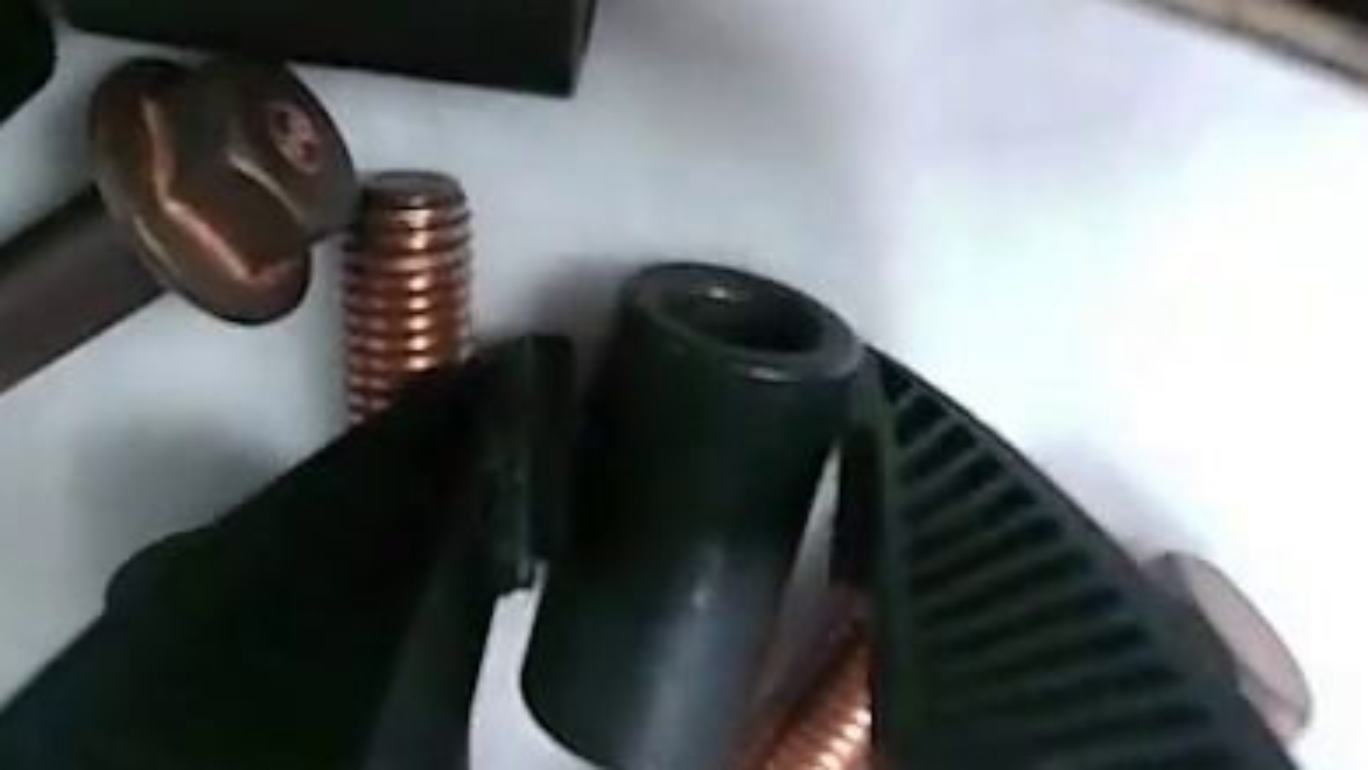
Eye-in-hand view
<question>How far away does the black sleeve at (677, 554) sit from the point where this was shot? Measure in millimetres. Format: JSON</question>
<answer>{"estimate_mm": 115}</answer>
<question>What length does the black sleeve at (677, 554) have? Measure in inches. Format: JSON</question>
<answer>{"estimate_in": 1.5}</answer>
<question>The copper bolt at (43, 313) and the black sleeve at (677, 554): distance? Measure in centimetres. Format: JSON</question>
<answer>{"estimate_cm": 5.0}</answer>
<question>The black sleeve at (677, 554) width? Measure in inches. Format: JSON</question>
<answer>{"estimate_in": 0.7}</answer>
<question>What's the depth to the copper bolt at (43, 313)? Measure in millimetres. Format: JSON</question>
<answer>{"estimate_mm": 116}</answer>
